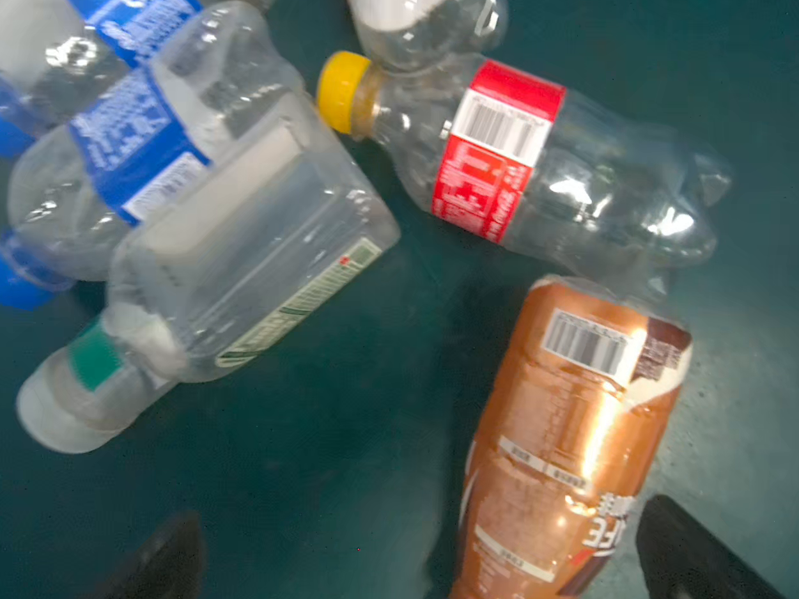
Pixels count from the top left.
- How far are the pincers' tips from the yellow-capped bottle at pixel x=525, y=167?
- About 4.2 inches
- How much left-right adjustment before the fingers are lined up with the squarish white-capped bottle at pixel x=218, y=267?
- 2.6 inches to the left
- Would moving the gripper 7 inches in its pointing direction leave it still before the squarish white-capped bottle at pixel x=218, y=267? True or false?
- False
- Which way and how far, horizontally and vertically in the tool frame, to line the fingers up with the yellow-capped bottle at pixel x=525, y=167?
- 1.6 inches to the right and 2.0 inches up
